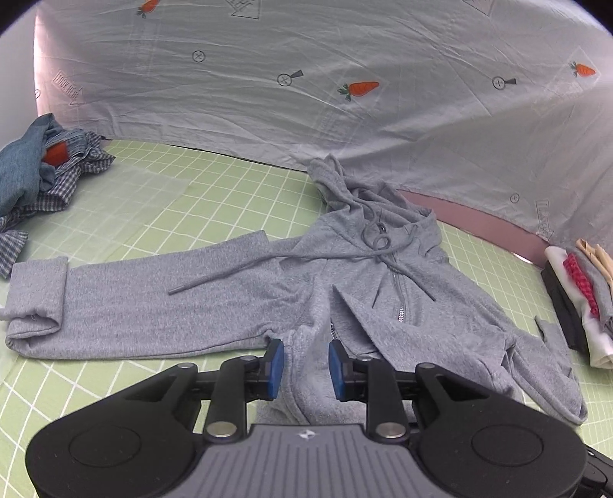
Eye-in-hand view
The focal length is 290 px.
What depth does the camera see the grey zip hoodie located at [383, 299] at? Report lengths in metres. Answer: roughly 0.341 meters
closer to camera: the green grid mat located at [172, 199] or the point at [198, 380]? Answer: the point at [198, 380]
Which sits in front relative to the camera, the point at [191, 61] or the point at [372, 405]? Answer: the point at [372, 405]
Give the range difference of the point at [301, 237] relative to the point at [392, 353]. Report lengths in metres. Answer: roughly 0.121 meters
Say the depth of the point at [275, 218]. Report lengths in metres. Answer: roughly 0.433 meters
